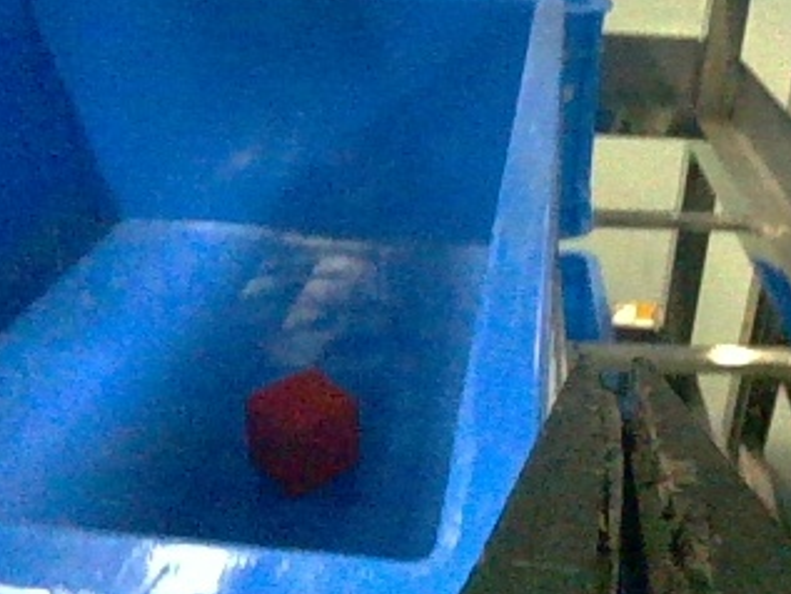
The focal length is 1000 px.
If this picture were projected onto a translucent screen, which side would the large blue bin at (58, 358) be on for someone watching from behind it: left or right?
[1] left [2] right
Answer: [2]
If this photo were flipped left to right, which half would the large blue bin at (58, 358) appear in, left or right?
[1] left [2] right
Answer: [2]
